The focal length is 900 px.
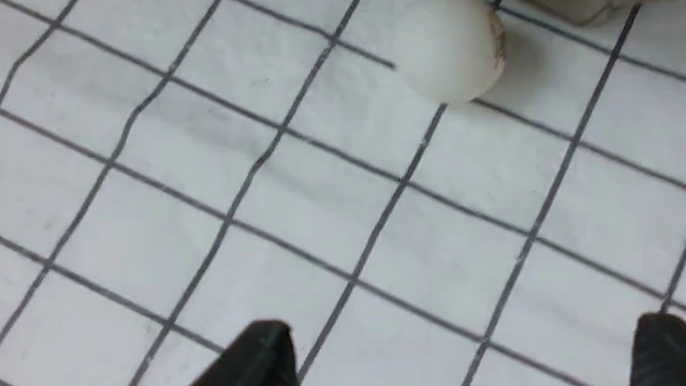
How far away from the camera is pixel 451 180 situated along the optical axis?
0.31 metres

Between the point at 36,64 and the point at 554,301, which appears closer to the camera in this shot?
the point at 554,301

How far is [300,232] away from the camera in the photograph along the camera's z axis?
31.0 cm

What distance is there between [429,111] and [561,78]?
4.9 cm

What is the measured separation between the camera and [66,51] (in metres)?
0.34

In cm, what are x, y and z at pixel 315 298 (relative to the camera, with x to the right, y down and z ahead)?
(-0.9, 3.5, 30.3)

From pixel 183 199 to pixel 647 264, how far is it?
159 mm

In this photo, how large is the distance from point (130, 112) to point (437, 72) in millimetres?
113

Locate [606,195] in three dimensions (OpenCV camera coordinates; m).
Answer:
(0.090, 0.001, 0.303)

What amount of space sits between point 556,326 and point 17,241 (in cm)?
18.3

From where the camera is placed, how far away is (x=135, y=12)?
0.34m

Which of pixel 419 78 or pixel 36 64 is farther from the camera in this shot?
pixel 36 64

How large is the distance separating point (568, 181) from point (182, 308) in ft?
0.45

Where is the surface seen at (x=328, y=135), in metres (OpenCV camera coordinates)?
(-0.005, -0.020, 0.320)

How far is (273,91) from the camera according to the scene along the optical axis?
12.89 inches

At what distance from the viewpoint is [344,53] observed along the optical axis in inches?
12.95

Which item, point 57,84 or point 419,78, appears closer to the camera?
point 419,78

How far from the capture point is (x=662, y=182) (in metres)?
0.30

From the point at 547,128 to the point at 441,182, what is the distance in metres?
0.04

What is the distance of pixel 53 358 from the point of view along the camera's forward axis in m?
0.31

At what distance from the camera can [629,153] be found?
12.06 inches
